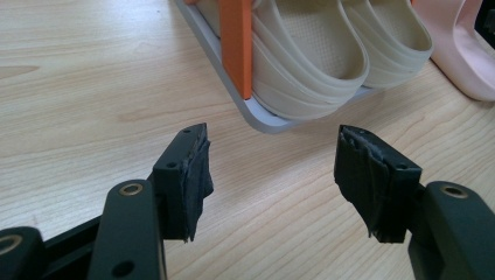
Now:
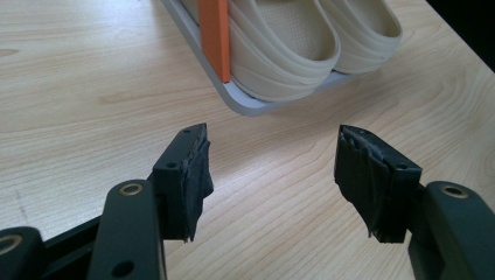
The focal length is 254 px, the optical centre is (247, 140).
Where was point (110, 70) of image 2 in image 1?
[129, 86]
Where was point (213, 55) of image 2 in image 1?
[234, 70]
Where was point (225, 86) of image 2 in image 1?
[246, 103]
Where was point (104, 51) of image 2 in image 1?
[123, 66]
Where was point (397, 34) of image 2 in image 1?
[427, 48]
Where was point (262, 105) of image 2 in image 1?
[283, 123]
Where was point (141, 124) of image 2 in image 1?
[160, 143]
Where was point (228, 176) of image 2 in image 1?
[248, 200]
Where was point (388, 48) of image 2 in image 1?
[418, 62]
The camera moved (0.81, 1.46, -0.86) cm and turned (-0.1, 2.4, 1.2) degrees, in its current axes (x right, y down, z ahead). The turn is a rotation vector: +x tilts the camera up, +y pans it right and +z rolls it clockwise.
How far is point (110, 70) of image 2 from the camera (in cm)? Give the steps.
Same point in image 1: (129, 86)
Lens distortion: small
With the camera's turn undone = (129, 86) rotated by (0.1, -2.4, -1.2) degrees = (115, 87)
Shift in y = 87 − 70 = 17 px
Pixels from centre = 87 − 140 = -53 px
Depth = (focal length × move down − pixels from centre × move ahead) / shift = (254 × 1.46 − (-53) × (-0.86)) / 17 = (370.84 − 45.58) / 17 = 325.26 / 17 = 19.1 cm
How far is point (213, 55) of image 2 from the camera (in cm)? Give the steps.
Same point in image 1: (234, 70)
Lens distortion: small
With the camera's turn undone = (234, 70) rotated by (0.1, -2.4, -1.2) degrees = (222, 70)
Shift in y = 70 − 55 = 15 px
Pixels from centre = 70 − 140 = -70 px
Depth = (focal length × move down − pixels from centre × move ahead) / shift = (254 × 1.46 − (-70) × (-0.86)) / 15 = (370.84 − 60.2) / 15 = 310.64 / 15 = 20.7 cm
